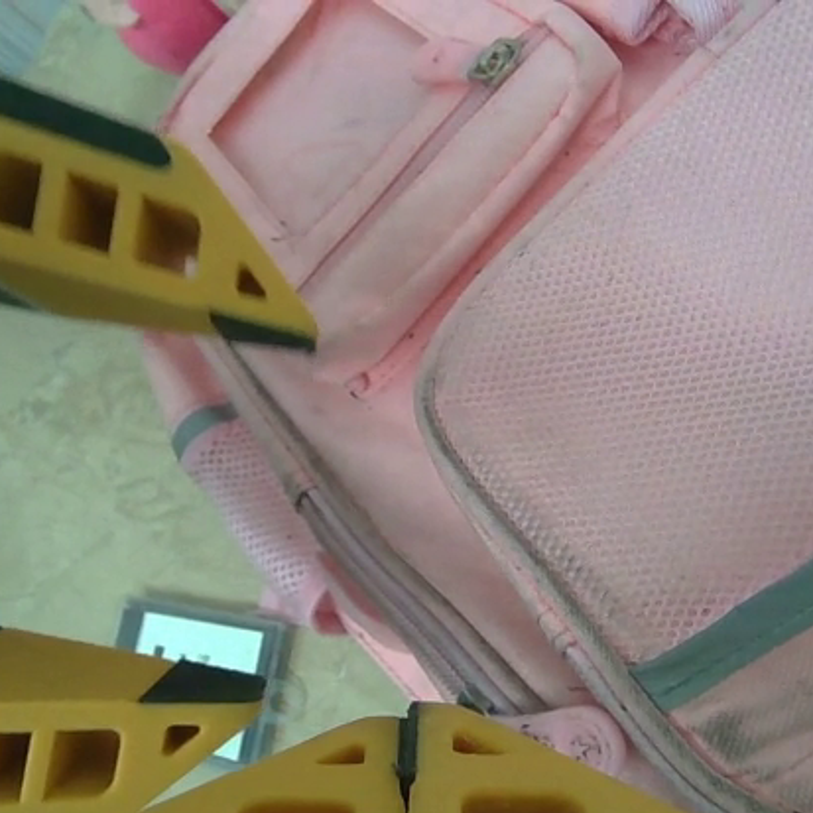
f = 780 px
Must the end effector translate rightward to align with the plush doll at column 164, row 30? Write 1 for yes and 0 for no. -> 0
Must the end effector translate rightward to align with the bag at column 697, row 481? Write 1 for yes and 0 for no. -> 1
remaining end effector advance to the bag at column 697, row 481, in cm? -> Roughly 5.9 cm.
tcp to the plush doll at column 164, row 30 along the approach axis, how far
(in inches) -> Roughly 14.3 in.
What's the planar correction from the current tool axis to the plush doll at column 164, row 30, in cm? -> 12.4 cm to the left / 9.4 cm up.
